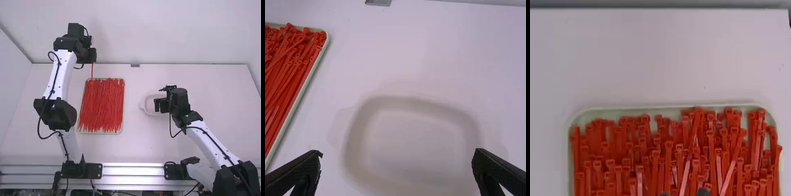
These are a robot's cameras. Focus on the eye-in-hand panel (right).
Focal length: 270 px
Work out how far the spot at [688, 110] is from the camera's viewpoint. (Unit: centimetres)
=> 34.1 cm
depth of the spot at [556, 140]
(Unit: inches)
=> 13.4 in
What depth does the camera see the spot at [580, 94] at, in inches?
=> 13.7 in
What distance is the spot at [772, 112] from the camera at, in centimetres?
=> 35.4 cm
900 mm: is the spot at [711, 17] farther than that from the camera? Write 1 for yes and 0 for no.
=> 0
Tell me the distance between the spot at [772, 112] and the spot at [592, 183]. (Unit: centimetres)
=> 24.7 cm
